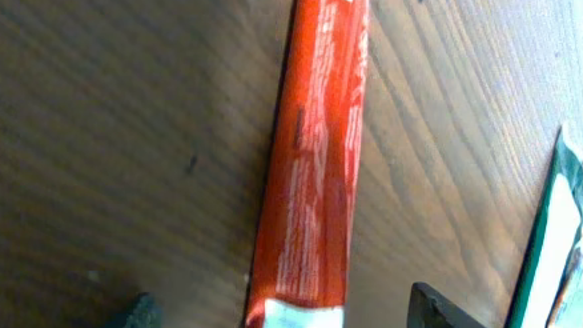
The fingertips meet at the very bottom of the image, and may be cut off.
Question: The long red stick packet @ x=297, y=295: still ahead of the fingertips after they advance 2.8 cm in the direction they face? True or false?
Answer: false

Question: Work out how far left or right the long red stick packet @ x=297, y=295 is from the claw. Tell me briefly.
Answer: 0.6 cm right, roughly.

